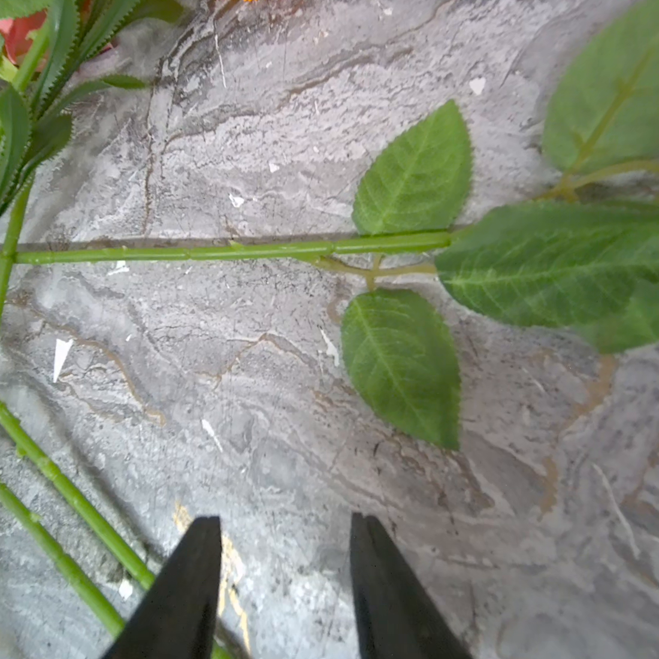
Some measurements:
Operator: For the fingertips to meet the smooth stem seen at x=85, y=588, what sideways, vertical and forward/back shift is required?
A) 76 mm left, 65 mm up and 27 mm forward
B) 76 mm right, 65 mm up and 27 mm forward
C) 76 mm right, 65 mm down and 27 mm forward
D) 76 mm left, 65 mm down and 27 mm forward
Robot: D
